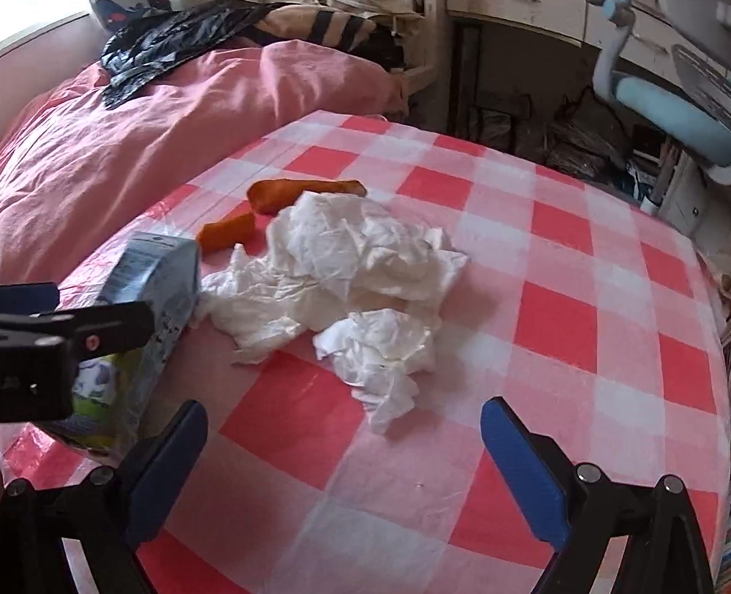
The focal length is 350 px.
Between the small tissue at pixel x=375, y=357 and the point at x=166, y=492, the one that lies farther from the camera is the small tissue at pixel x=375, y=357.
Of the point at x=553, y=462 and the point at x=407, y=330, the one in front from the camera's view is the point at x=553, y=462.
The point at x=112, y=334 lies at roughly 94 millimetres from the camera.
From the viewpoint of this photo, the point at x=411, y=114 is 925 millimetres away.
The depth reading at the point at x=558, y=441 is 137 millimetres.
